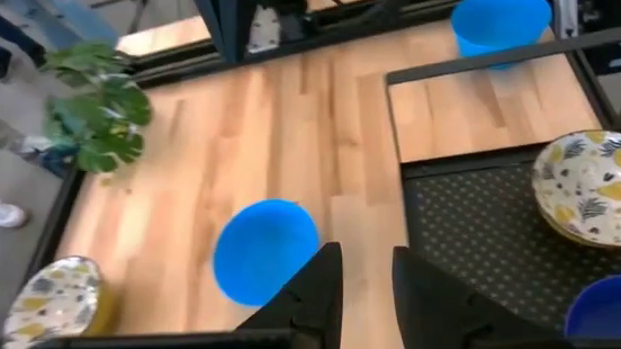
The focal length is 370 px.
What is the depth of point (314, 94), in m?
0.543
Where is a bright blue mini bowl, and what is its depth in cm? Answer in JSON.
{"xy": [500, 18], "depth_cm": 50.3}
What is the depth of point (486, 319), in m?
0.064
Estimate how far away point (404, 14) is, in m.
0.561
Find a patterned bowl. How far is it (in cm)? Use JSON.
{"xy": [62, 302], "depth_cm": 44.8}
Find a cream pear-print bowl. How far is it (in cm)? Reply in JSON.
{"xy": [608, 181], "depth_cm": 35.8}
